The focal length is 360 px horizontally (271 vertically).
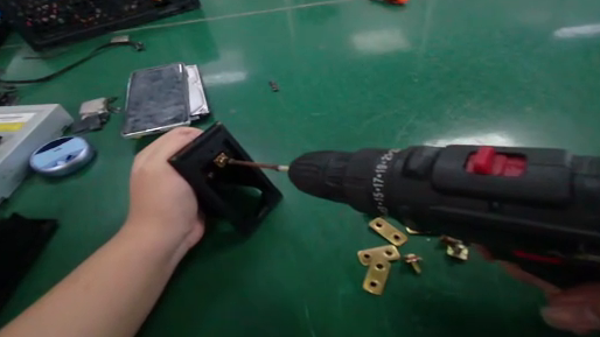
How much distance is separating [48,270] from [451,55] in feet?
1.779

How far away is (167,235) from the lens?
0.844 ft

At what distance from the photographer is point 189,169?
0.867 ft

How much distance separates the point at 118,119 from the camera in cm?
44.6

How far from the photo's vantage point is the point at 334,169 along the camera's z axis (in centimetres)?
20.0

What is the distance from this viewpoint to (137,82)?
17.91 inches

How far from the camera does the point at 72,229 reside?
1.132 feet

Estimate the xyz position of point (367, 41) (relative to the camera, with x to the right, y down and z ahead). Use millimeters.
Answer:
(106, -256, 530)

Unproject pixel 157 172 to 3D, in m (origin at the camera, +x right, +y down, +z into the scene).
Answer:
(-0.098, 0.004, 0.250)

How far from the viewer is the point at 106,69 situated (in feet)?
1.933

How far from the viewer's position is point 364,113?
1.348ft

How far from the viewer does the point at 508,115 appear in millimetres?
393

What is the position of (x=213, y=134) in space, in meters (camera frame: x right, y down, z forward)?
(-0.065, -0.034, 0.273)
